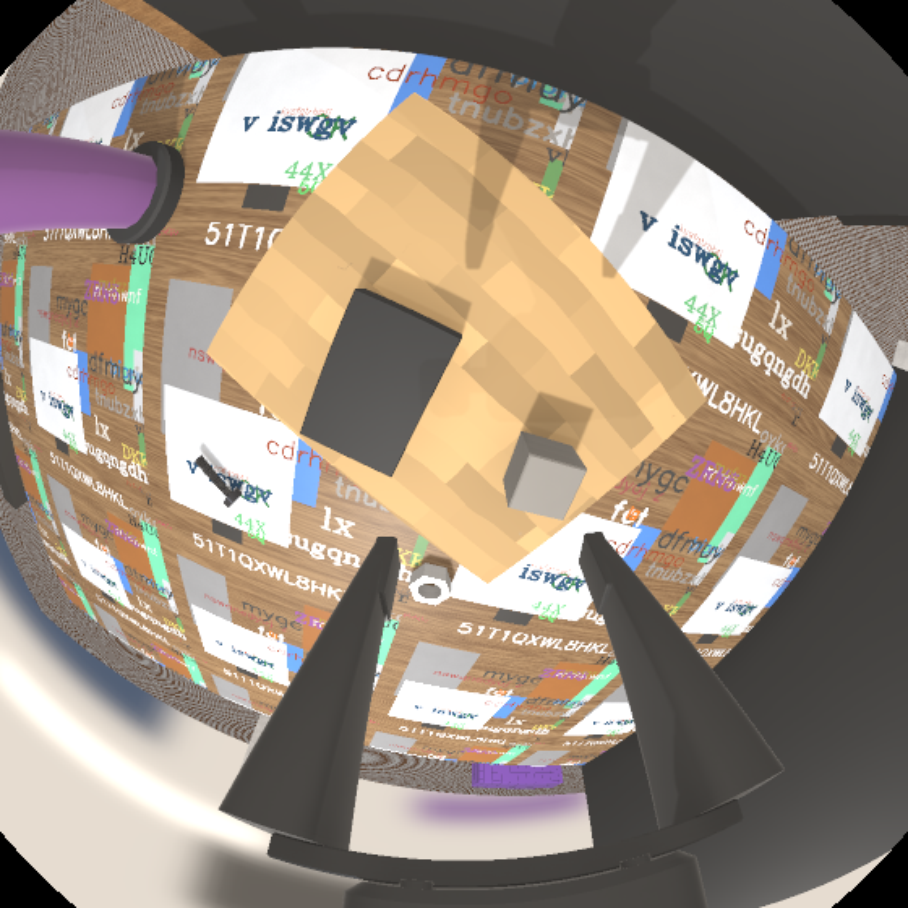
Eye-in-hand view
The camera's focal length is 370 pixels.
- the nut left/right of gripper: Left.
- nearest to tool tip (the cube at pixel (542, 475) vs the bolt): The cube.
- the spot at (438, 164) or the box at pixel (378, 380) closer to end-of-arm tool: The box at pixel (378, 380).
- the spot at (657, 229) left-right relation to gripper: Right.
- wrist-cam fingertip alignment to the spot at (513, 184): Right: 21 mm and up: 164 mm.
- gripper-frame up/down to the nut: Down: 153 mm.
